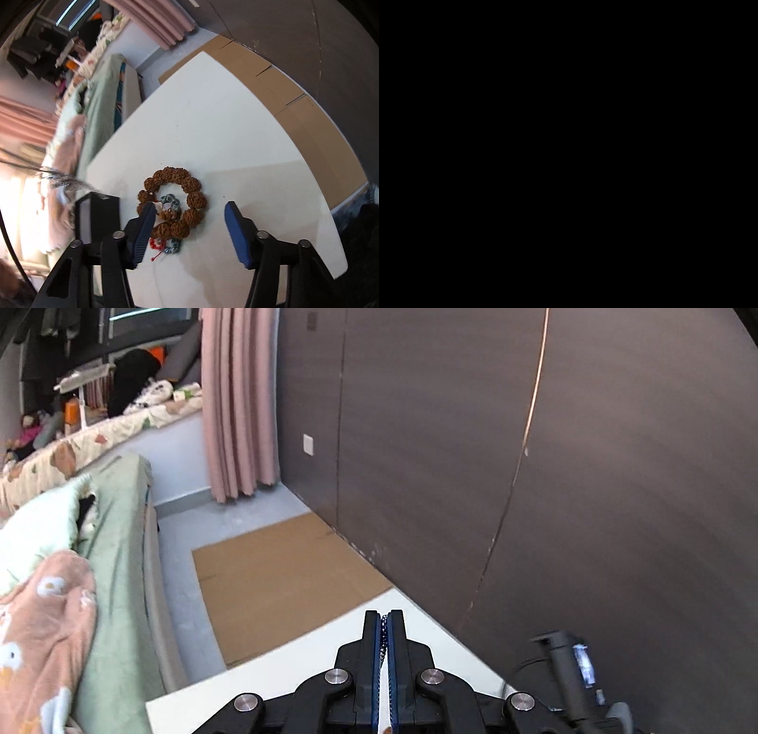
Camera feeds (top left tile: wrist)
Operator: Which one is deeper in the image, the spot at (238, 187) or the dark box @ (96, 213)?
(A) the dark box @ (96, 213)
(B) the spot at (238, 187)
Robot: (A)
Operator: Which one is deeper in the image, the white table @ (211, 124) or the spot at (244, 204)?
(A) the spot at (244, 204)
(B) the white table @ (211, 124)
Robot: (B)
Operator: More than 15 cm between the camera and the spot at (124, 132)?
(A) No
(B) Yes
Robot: (B)
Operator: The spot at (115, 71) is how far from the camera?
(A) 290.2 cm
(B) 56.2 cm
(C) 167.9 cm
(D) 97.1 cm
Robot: (D)
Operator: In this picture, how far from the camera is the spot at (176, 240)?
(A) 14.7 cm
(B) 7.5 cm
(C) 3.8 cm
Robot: (A)
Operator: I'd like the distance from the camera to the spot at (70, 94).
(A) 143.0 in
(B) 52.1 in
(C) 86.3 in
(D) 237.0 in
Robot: (B)
